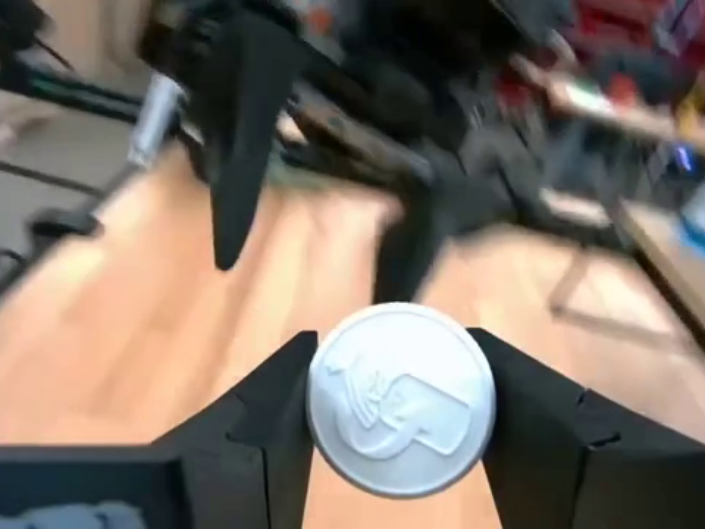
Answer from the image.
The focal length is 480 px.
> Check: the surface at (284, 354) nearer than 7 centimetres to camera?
No
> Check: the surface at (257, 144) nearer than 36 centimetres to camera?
Yes
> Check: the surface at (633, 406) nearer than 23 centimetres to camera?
No
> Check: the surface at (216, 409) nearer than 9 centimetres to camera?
Yes
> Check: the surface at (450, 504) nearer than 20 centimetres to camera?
No
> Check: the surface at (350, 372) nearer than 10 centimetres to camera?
Yes
